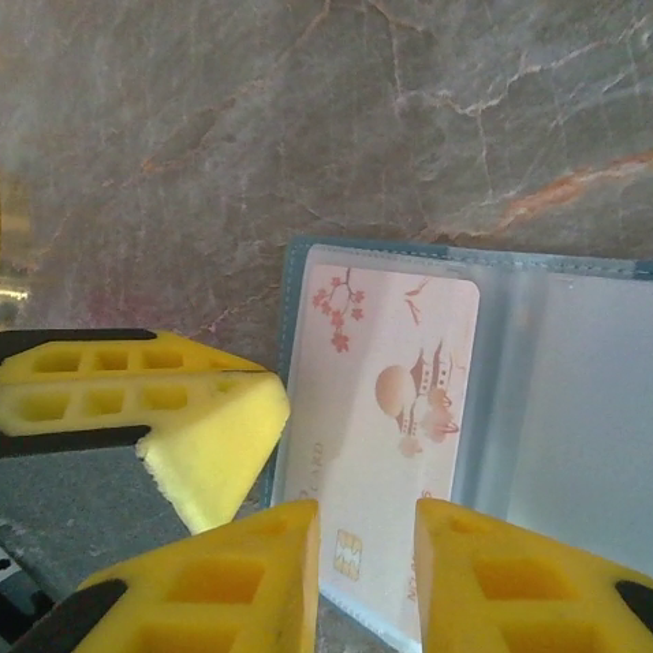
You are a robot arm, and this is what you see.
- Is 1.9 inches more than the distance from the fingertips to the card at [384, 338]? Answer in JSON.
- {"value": false}
